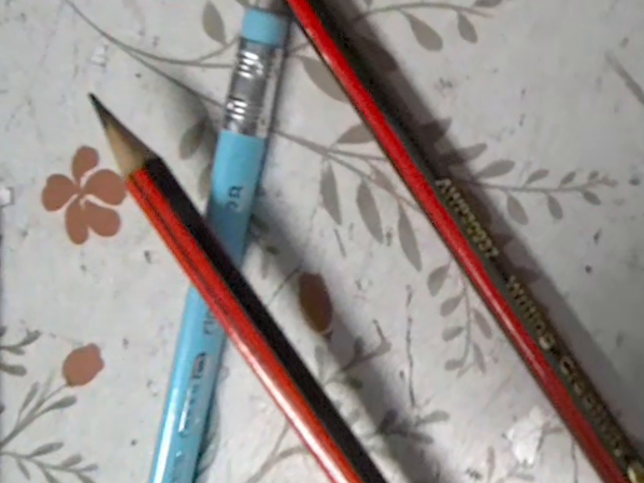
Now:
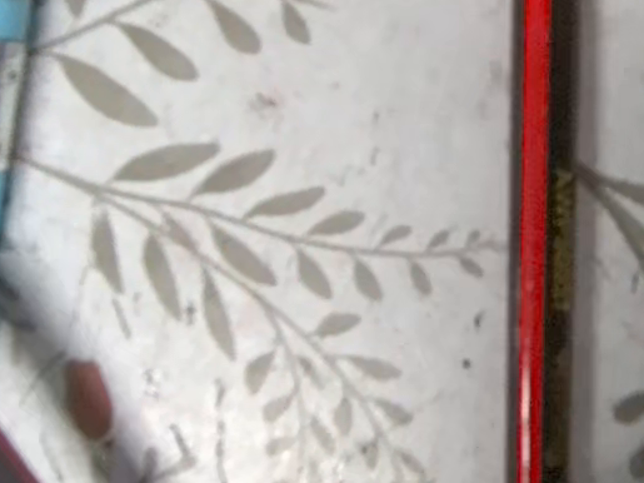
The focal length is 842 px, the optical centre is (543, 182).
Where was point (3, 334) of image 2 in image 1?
[256, 256]
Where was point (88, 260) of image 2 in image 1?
[317, 201]
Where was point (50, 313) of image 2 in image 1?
[290, 240]
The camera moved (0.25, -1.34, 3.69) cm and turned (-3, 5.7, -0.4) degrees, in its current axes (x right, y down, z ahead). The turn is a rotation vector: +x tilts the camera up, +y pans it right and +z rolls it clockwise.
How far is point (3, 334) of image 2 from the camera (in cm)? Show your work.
Same point in image 1: (256, 256)
Lens distortion: small, but non-square pixels can throw off triangulation
Depth by eye ≈ 10.3 cm
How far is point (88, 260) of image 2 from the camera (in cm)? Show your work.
Same point in image 1: (317, 201)
Lens distortion: small
Without the rotation = (317, 201) rotated by (3, -5.7, 0.4) degrees = (224, 155)
Parallax in x = 224 - 88 = 136 px
Pixels from centre = 224 - 543 = -319 px
Depth = (focal length * move right - pixels from centre * move ahead) / parallax = (842 * 0.25 - (-319) * 3.69) / 136 = (210.5 - (-1177.11)) / 136 = 1387.61 / 136 = 10.2 cm
